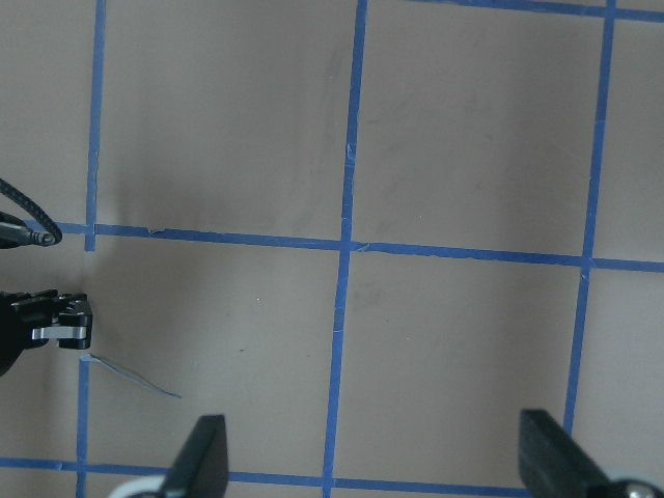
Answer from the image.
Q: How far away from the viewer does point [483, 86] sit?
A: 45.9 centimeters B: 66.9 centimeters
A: A
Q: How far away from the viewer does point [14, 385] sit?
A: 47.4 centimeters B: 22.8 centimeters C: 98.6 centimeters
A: A
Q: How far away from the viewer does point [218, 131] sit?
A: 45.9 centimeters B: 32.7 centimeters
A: A
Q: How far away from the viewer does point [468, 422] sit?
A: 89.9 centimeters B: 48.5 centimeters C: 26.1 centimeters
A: B
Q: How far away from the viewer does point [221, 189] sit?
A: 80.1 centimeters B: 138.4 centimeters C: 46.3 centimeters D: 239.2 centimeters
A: C
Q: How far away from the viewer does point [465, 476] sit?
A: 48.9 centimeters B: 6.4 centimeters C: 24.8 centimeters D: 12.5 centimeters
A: A
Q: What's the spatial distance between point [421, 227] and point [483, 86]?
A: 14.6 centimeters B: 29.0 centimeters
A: A
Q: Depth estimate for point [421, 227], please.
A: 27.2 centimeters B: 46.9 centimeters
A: B
